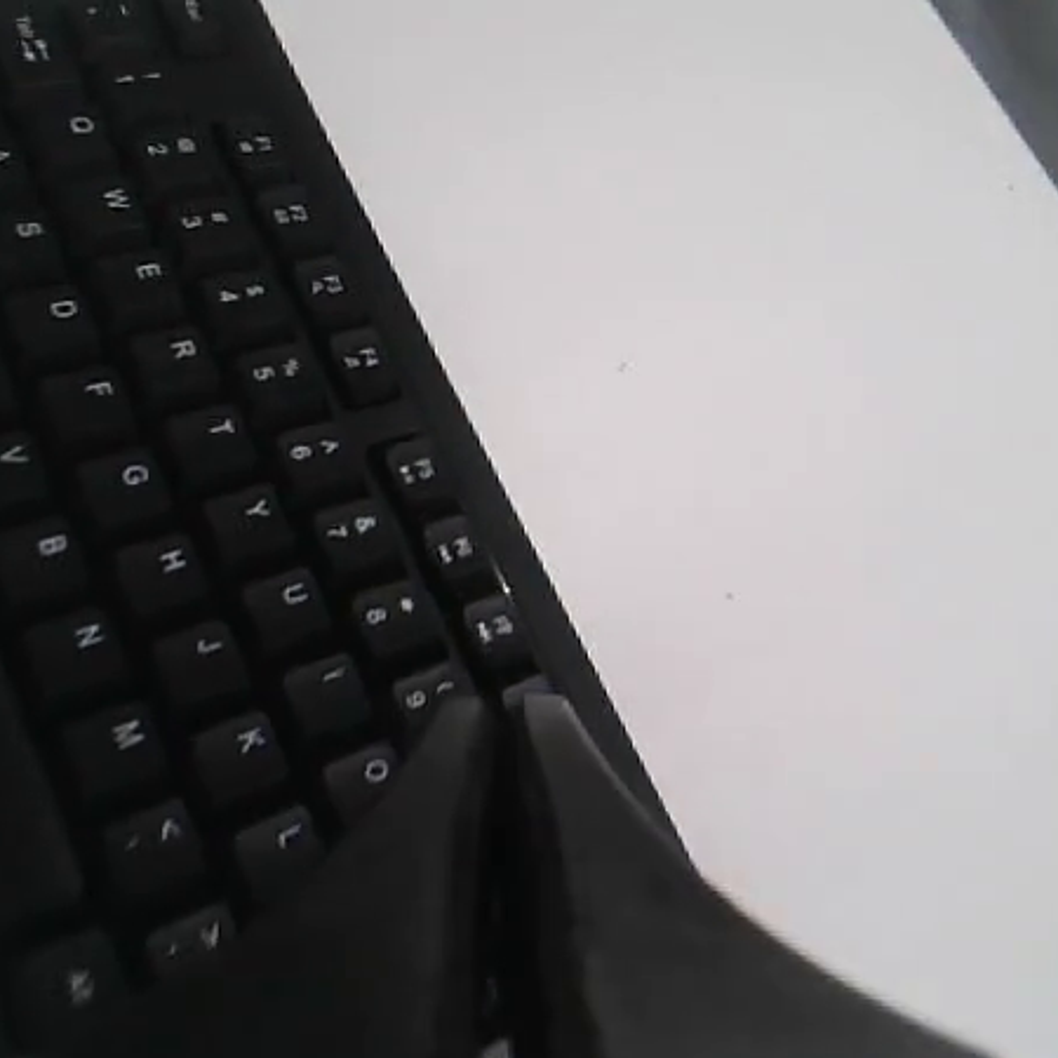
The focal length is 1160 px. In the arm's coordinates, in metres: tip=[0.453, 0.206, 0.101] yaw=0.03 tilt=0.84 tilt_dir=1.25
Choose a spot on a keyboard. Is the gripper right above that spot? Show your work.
Keyboard: pixel (128, 541)
Spot straight below the gripper: (258, 925)
Gap right in the image ≈ -0.035 m
Gap up in the image ≈ 0.066 m
Image right, in the arm's axes = (cos(yaw), sin(yaw)) = (cos(0.03), sin(0.03)) = (1.000, 0.030)
Image up, in the arm's axes = (-sin(yaw), cos(yaw)) = (-0.030, 1.000)
Move = gap right × image right + gap up × image up = -0.035 × (1.000, 0.030) + 0.066 × (-0.030, 1.000) = (-0.037, 0.065) m
Goal = tip + move = (0.453, 0.206) + (-0.037, 0.065) = (0.416, 0.271) m
Distance to move = √((-0.037)² + 0.065²) = 0.075 m
Lined up (within 0.02 m)? 0.075 ≥ 0.02, so no
